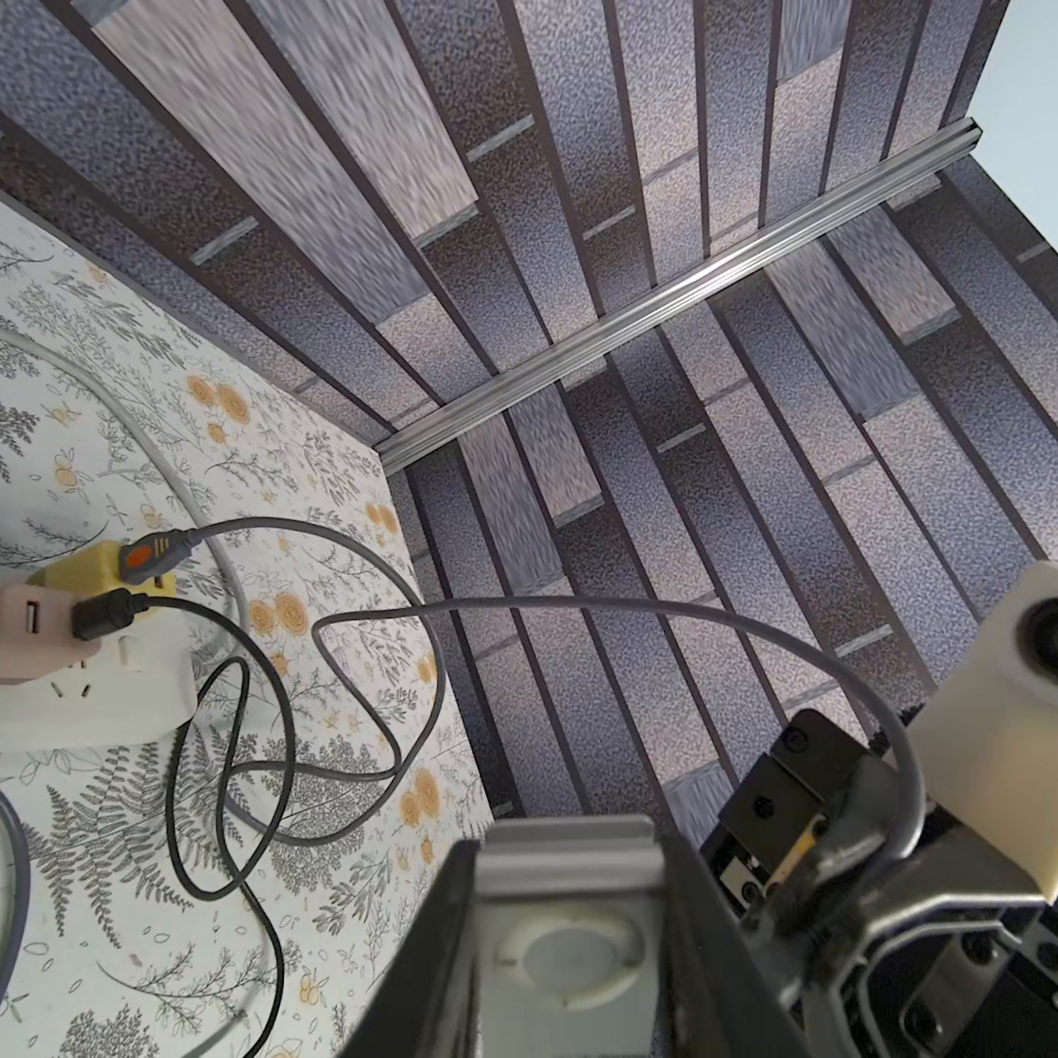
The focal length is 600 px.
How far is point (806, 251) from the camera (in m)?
0.856
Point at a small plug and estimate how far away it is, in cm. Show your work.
Location: (109, 611)
Edges: (71, 626), (147, 598)
Size in the image = √((147 - 71)² + (626 - 598)²) = 81 px
Physical size ≈ 3.2 cm
Distance = focal length × physical size / size in the image = 600 × 3.2 / 81 = 23.7 cm
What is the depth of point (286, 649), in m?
0.490
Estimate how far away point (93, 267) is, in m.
0.463
